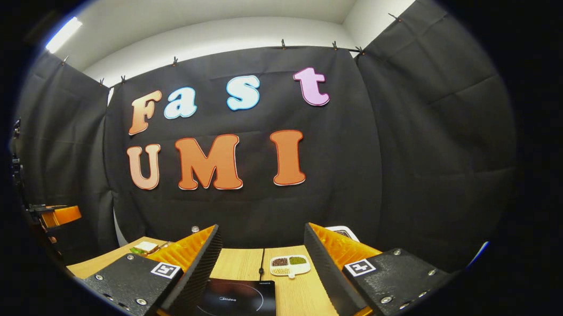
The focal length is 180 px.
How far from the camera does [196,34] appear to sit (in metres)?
0.950

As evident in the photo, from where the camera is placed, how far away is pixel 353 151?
3.013 feet

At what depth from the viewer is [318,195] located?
0.885 m

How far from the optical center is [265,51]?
951mm

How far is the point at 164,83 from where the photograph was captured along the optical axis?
852 millimetres

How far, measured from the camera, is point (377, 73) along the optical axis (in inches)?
36.12

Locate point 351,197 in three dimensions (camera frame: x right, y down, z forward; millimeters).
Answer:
(405, 258, 894)

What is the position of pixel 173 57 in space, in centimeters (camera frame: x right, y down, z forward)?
(-81.7, -89.8, 91.5)

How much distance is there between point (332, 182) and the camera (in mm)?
897

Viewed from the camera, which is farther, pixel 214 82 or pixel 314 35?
pixel 314 35

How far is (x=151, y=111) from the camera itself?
2.711ft

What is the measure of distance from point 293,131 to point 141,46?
71.17 inches

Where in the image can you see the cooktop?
[238, 302]

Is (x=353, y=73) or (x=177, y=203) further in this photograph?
(x=353, y=73)

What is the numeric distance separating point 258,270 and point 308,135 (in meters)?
0.788

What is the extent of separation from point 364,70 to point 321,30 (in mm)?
628

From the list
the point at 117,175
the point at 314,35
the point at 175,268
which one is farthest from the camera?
the point at 314,35

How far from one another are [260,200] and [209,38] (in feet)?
4.699
